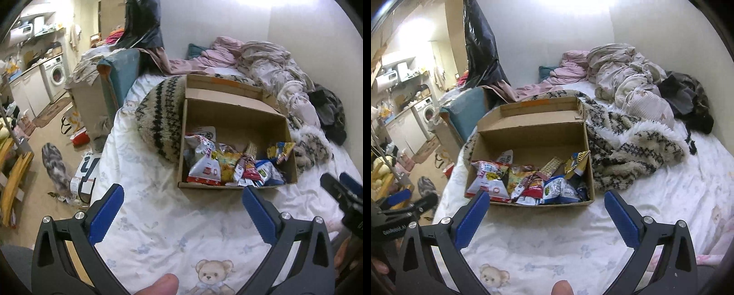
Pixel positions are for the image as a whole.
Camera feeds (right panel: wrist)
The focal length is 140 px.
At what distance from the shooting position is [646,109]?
1.360ft

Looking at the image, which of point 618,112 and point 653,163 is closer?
point 653,163

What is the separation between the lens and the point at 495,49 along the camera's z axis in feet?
2.72

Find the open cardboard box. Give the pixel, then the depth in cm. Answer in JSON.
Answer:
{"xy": [534, 138], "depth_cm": 37.9}

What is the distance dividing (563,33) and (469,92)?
4.436 ft

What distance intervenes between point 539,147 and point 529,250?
0.931ft

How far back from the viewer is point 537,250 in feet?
0.78

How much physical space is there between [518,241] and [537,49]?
1.80 metres

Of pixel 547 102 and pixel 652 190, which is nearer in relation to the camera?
pixel 652 190

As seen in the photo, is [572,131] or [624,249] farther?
[572,131]

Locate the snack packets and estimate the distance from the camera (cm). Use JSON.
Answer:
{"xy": [528, 181], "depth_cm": 30.9}

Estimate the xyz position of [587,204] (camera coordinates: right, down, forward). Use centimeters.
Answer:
(8.5, 11.1, 26.7)

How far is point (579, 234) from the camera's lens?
0.830 feet

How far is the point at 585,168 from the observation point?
305 millimetres

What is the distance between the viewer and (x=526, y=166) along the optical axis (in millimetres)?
392

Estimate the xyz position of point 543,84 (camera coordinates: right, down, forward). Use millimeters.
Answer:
(-33, -671, 1298)

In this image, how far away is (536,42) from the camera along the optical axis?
1299 mm

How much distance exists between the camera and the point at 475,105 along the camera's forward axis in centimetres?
76.6

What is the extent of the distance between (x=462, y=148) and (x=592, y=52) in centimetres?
136.4

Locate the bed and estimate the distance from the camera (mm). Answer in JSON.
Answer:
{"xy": [575, 238], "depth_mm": 248}
